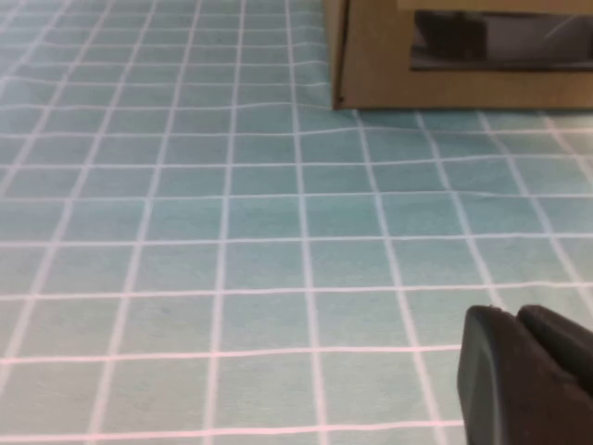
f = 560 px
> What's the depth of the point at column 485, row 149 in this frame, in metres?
0.390
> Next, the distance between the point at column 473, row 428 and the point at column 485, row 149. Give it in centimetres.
31.5
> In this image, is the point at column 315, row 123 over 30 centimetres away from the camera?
yes
